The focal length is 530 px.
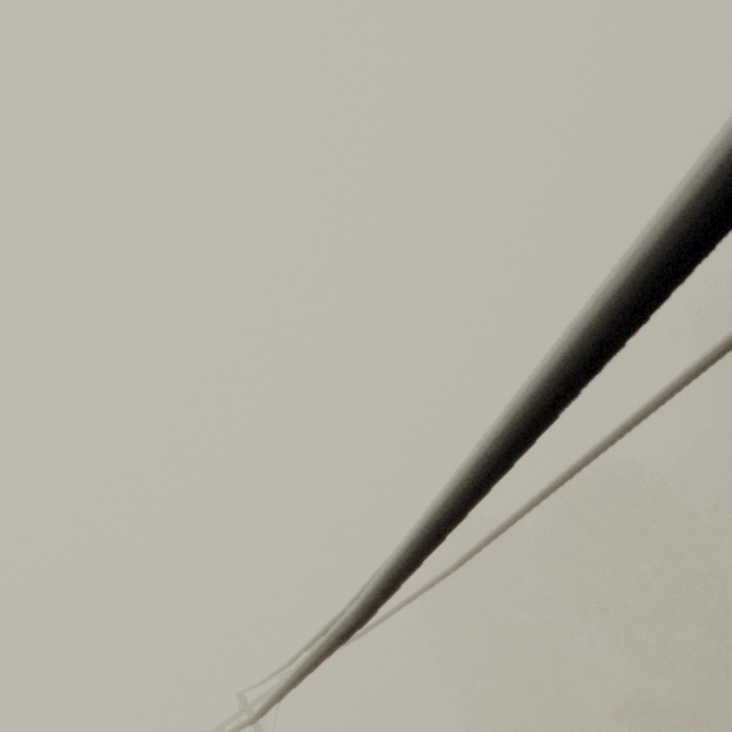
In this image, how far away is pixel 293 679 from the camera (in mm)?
2780

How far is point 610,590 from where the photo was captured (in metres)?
34.8

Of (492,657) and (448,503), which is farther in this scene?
(492,657)

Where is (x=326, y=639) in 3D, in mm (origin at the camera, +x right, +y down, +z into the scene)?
(-161, 1116, 2093)

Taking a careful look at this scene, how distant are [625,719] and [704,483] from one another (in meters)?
22.4

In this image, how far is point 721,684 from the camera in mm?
32519

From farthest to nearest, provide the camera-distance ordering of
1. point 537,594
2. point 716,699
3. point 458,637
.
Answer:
1. point 537,594
2. point 458,637
3. point 716,699

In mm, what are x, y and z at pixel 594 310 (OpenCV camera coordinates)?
(296, -69, 736)

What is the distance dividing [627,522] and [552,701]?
11.5 m

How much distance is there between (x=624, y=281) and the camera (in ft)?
2.23

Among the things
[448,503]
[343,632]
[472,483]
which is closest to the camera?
[472,483]

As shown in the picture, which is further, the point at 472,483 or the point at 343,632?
the point at 343,632

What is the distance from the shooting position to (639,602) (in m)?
34.8

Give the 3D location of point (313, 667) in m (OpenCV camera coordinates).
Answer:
(-0.25, 1.45, 2.45)

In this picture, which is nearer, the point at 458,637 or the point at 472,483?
the point at 472,483

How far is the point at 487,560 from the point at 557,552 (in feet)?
23.4

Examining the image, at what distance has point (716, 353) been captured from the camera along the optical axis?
3.17 m

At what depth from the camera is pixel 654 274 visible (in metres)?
0.66
